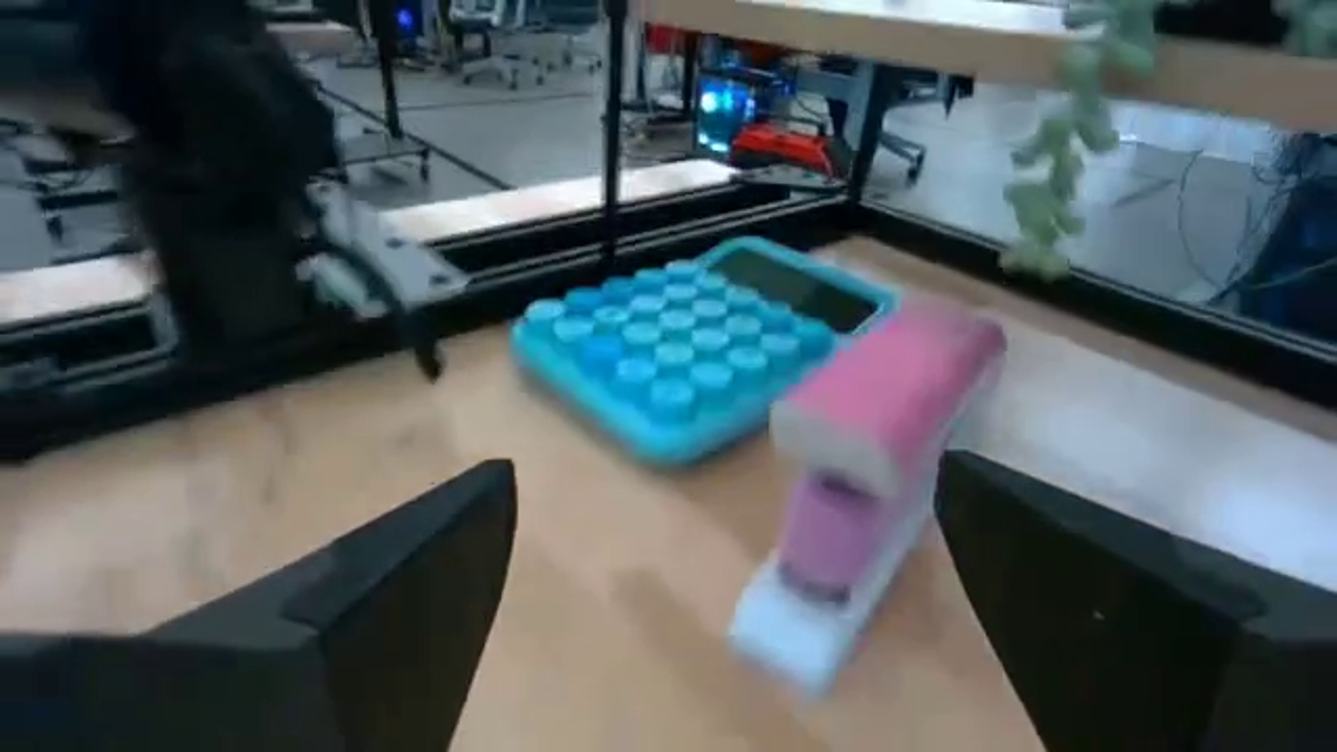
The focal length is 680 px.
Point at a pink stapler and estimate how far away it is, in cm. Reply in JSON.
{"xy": [868, 491], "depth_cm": 15.3}
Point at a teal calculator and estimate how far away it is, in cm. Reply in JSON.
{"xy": [679, 345], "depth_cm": 26.6}
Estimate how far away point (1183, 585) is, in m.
0.065
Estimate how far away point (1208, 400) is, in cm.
30.7
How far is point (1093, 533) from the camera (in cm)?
7.6
